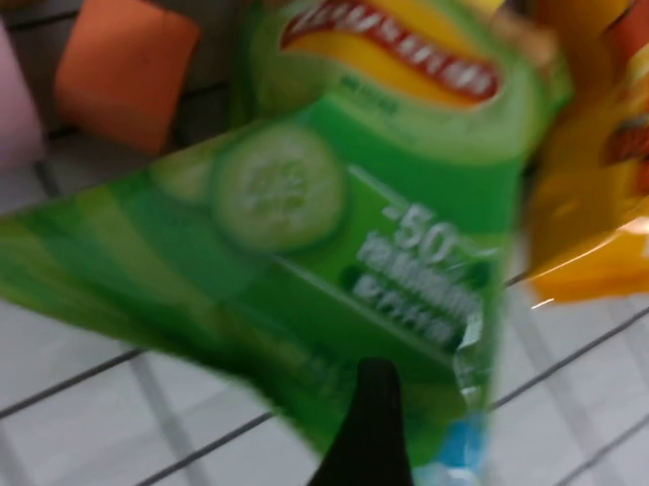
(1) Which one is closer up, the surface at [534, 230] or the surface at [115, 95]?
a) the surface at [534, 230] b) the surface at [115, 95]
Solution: b)
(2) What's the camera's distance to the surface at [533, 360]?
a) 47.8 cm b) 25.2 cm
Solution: b)
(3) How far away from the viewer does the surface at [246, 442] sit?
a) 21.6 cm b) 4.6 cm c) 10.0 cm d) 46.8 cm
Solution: a)
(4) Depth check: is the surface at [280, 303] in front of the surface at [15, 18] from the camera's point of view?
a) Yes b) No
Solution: a)
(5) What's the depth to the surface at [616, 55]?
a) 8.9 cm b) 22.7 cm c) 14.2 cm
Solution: b)
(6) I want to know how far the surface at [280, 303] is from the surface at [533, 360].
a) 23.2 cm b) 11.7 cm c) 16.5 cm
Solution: c)
